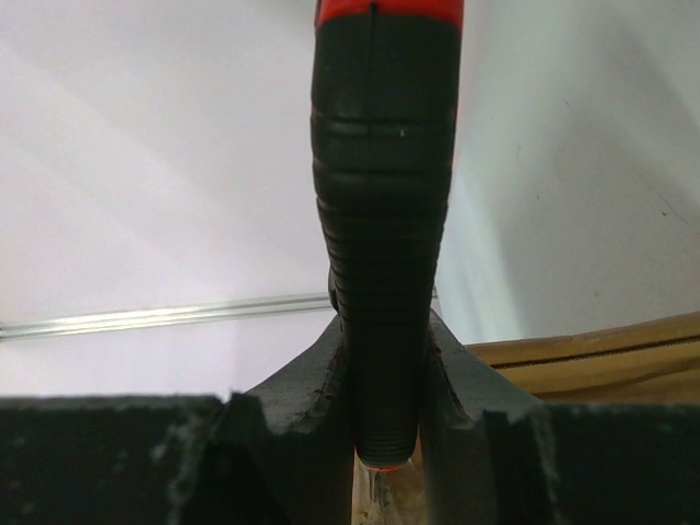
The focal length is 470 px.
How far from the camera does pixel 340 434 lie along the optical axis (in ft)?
0.327

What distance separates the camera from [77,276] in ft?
3.004

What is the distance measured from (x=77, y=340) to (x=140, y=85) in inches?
25.68

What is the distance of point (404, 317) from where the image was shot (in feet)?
0.297

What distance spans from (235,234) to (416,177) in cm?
83.0

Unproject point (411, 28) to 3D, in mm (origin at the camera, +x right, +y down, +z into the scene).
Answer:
(8, -30, 60)

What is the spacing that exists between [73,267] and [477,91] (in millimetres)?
764

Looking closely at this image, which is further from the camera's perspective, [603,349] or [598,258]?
[598,258]

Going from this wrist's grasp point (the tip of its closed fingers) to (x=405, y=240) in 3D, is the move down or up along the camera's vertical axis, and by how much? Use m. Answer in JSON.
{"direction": "up", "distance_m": 0.022}

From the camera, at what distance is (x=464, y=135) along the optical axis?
28.04 inches

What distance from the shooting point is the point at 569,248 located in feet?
1.361

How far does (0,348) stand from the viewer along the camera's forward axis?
1.036 meters

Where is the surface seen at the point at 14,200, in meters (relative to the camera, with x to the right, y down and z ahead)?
(-0.506, -0.094, 0.755)

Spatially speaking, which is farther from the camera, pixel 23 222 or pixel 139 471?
pixel 23 222

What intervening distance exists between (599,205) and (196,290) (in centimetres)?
82.3

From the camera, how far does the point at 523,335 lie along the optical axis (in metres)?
0.540

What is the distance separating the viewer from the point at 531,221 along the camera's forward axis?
496mm

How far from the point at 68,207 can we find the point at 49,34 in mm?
293

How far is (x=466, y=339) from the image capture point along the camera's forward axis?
800mm

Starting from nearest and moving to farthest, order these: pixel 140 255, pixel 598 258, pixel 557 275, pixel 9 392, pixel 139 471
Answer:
pixel 139 471
pixel 598 258
pixel 557 275
pixel 140 255
pixel 9 392

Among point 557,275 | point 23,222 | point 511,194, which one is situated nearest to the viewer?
point 557,275

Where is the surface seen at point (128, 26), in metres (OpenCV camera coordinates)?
(-0.253, -0.271, 0.561)

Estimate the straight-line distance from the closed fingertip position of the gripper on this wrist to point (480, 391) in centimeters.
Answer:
6.8

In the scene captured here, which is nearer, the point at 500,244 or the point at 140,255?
the point at 500,244

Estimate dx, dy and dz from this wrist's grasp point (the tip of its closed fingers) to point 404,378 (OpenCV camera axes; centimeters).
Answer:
(-0.1, 0.7, -4.7)

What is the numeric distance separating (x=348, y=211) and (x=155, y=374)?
3.385 ft

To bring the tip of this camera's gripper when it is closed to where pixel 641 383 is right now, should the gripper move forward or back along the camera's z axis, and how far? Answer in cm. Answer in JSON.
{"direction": "forward", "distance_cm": 3.9}
